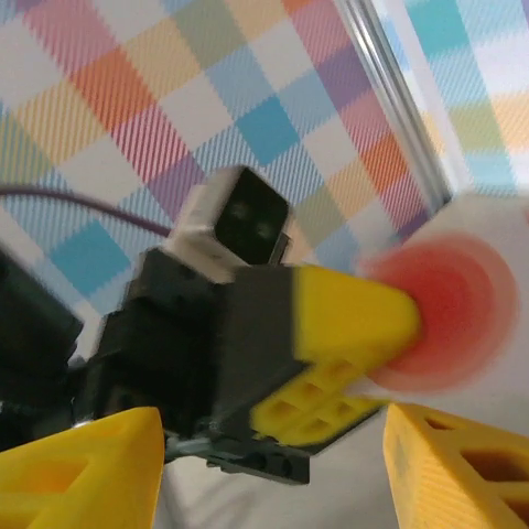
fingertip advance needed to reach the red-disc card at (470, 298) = 0.04 meters
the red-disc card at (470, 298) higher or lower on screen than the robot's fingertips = higher
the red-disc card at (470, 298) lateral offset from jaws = right 0.06 meters
